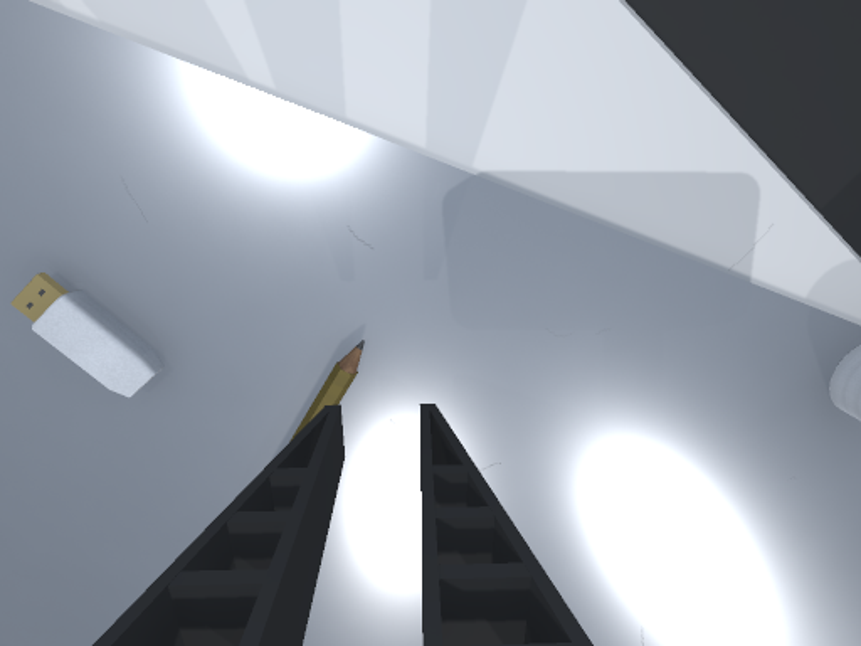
Is the closest approach of the TCP's axis to the plug within 2 in? True or false? False.
Side of the point at (754, 234) with respect to the end effector: left or right? right
For the point at (377, 342), give the up-or-down offset from the gripper's boresight in the wrist image. Use inches. Leave out the unit. Positive means up. +0.4
distance from fingertips to the point at (14, 71)? Use inches. Leave out the unit. 5.4
How far ahead along the tool axis is the point at (754, 234) from the TCP? Use inches. Leave out the unit. 1.6
Ignoring left-right and up-down, how far ahead of the fingers along the approach axis is the plug? Use inches. Leave out the unit. 1.1
